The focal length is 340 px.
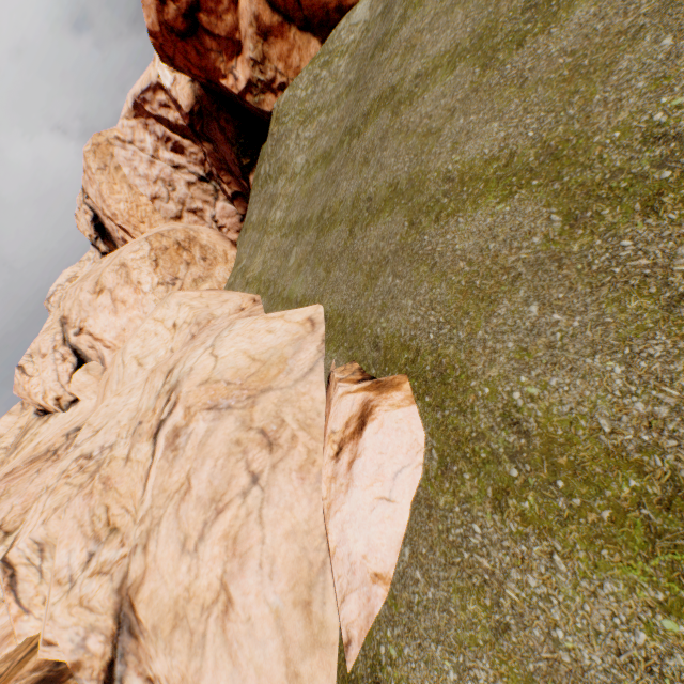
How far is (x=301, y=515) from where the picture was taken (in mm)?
5754

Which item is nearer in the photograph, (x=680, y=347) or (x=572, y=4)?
(x=680, y=347)

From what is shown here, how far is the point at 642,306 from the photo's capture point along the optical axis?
2.95 m

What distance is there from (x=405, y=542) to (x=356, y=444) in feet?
4.57

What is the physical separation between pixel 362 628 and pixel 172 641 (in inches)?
146

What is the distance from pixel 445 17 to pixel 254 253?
14.3 m

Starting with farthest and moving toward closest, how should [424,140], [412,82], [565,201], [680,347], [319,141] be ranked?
[319,141]
[412,82]
[424,140]
[565,201]
[680,347]

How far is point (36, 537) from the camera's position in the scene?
9.28 meters

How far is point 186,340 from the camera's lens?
14484 mm

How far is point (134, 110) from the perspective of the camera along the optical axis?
159ft

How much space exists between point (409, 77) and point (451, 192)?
5279mm

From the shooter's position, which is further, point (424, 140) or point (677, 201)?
point (424, 140)

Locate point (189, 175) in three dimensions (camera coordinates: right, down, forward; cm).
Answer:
(-2256, -2462, 5066)

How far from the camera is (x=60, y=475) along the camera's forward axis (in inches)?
450

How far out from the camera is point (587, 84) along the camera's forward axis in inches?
167

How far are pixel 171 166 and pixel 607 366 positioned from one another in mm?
61146

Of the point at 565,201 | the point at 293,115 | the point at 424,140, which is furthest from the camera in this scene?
the point at 293,115

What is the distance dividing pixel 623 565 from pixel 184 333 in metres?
15.3

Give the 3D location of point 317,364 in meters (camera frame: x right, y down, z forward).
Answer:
(-0.56, 0.54, 7.99)

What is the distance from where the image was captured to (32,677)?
789 cm

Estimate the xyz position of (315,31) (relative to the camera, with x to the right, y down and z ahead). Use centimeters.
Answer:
(-145, -1723, 1898)

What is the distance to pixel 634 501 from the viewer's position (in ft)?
8.55

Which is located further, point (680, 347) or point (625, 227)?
point (625, 227)
